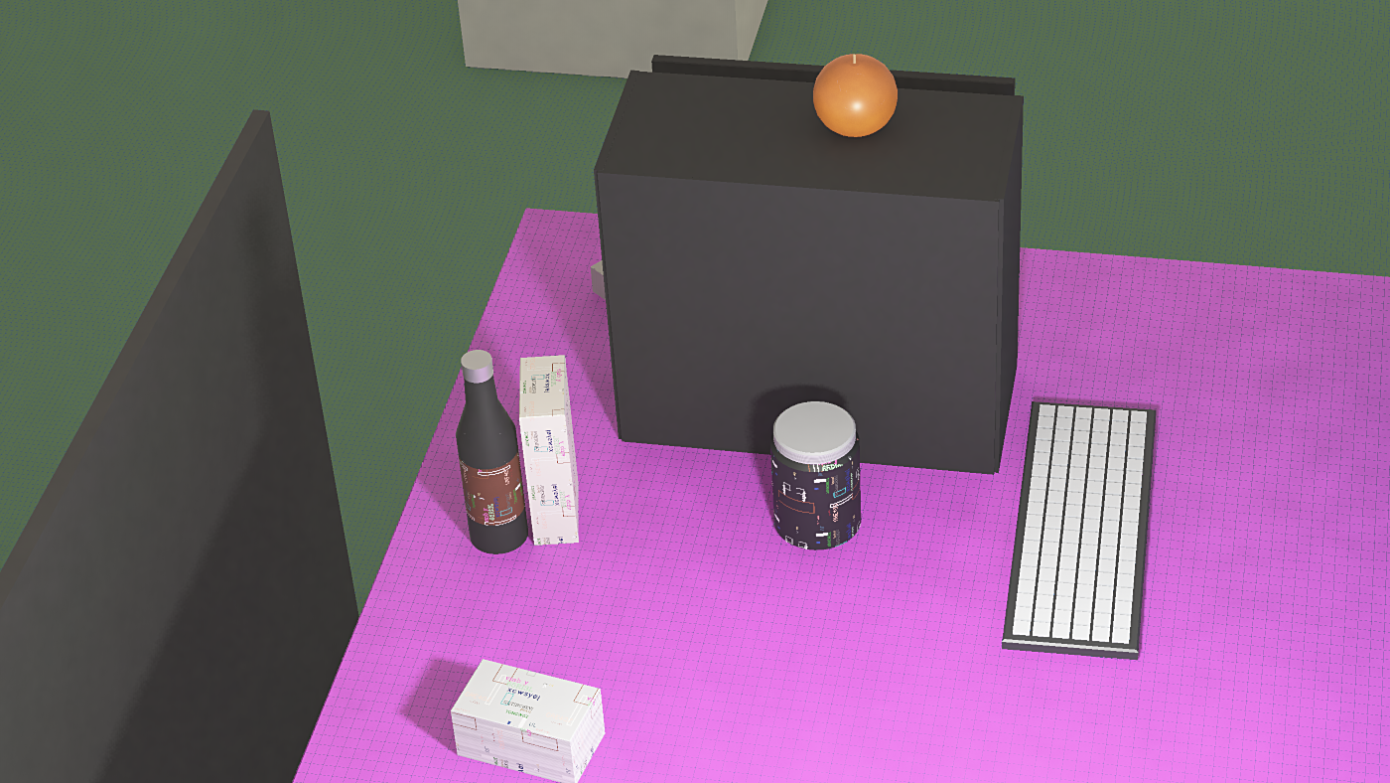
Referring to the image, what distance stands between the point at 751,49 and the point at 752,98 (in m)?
2.008

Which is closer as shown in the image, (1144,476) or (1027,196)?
(1144,476)

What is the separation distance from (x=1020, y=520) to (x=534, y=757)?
568mm

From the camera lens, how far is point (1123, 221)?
14.852 feet

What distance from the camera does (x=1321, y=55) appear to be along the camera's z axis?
190.68 inches

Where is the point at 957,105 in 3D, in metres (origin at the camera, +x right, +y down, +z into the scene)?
(0.262, -0.285, 2.919)

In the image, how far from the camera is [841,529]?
9.607 feet

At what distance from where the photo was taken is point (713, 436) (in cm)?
305.9

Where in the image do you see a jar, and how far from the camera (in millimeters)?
(815,476), 2874 millimeters

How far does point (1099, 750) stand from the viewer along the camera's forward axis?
2719 mm

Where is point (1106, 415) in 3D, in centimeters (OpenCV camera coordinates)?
(42.9, 2.5, 305.4)

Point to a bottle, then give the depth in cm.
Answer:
[489, 462], 288.7 cm

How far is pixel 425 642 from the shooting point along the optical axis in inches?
113.20

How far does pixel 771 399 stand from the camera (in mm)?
3011

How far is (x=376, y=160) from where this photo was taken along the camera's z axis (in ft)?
15.604

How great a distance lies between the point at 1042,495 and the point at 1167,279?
15.88 inches

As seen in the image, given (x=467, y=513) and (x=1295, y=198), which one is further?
(x=1295, y=198)

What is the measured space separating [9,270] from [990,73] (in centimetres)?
162.2

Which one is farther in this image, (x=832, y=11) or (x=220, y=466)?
(x=832, y=11)
